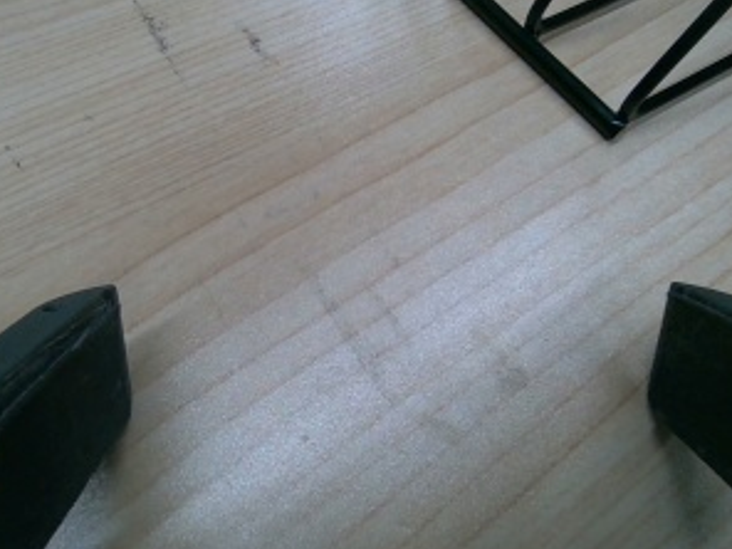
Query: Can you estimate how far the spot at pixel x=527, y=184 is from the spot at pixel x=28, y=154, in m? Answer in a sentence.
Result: It's about 0.113 m.
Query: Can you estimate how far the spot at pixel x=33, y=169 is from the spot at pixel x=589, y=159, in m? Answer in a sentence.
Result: It's about 0.126 m.
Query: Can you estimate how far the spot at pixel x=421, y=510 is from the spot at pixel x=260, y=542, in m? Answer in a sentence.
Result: It's about 0.027 m.
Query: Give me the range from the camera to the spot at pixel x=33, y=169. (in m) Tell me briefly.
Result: 0.117 m or so.
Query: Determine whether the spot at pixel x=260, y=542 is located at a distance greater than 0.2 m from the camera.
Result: Nope
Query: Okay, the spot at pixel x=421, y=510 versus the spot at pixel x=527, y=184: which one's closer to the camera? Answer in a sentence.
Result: The spot at pixel x=421, y=510 is nearer.
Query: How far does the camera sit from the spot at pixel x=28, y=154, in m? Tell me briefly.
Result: Looks like 0.118 m.
